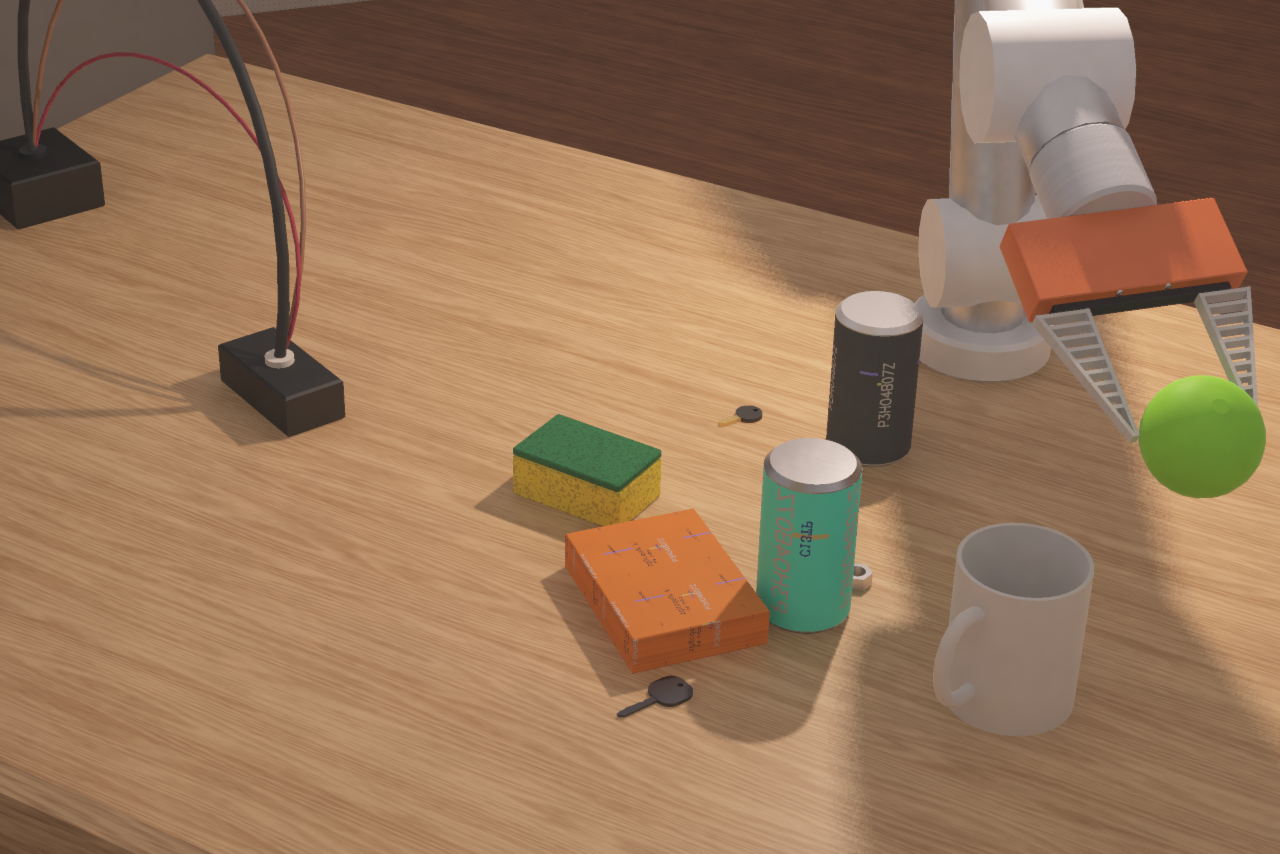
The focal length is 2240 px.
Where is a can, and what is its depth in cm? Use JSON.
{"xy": [874, 376], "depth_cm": 167.1}
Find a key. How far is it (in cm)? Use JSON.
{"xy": [744, 415], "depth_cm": 177.2}
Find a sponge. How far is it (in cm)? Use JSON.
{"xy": [586, 471], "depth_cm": 162.7}
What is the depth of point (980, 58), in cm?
151.8
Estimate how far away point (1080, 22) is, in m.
1.505
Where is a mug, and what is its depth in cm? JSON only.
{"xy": [1011, 638], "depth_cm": 140.4}
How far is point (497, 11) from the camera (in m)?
4.207
